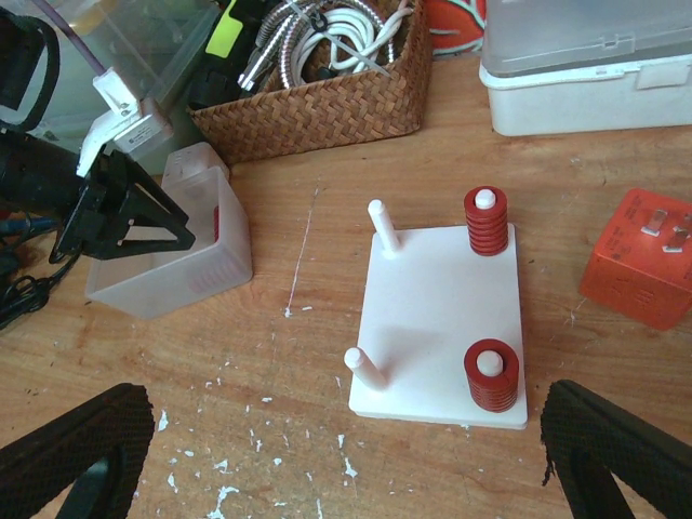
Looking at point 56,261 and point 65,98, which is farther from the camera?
point 56,261

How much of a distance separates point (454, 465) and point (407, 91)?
12.96 inches

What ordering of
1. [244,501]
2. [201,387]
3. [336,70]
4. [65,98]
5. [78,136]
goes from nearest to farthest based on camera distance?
1. [244,501]
2. [201,387]
3. [336,70]
4. [65,98]
5. [78,136]

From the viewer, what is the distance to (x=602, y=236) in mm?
263

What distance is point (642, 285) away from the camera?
10.03 inches

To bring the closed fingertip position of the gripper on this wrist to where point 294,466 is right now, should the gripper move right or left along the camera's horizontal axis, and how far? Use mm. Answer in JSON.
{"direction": "left", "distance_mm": 36}

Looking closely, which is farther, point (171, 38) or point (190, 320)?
point (171, 38)

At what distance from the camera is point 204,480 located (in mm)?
324

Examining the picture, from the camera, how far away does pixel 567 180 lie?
36.7 cm

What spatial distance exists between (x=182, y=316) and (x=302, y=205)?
169 millimetres

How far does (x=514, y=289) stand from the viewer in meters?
0.31

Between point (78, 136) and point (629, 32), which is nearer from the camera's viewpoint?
point (629, 32)

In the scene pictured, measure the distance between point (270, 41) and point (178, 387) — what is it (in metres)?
0.36

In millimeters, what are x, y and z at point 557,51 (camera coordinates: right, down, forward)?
(170, -163, 329)

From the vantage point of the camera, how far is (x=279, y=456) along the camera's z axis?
316 millimetres

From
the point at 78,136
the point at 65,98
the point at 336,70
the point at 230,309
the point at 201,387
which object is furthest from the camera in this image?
the point at 78,136

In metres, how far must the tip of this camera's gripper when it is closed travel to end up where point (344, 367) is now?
0.25

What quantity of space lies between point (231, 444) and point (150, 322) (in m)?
0.17

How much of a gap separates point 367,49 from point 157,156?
290mm

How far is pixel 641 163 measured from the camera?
1.153ft

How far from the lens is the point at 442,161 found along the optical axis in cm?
42.7

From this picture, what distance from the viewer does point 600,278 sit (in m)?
0.28

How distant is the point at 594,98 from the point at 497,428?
28.1 centimetres

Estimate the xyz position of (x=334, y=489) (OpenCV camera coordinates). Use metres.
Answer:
(-0.005, 0.162, 0.291)

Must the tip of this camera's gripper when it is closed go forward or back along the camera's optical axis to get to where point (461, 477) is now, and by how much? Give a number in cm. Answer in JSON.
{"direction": "forward", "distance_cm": 17.5}

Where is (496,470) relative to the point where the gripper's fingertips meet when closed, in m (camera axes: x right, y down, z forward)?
(0.098, 0.103, 0.170)

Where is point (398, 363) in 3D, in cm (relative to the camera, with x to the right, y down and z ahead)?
(4.1, 7.9, 31.0)
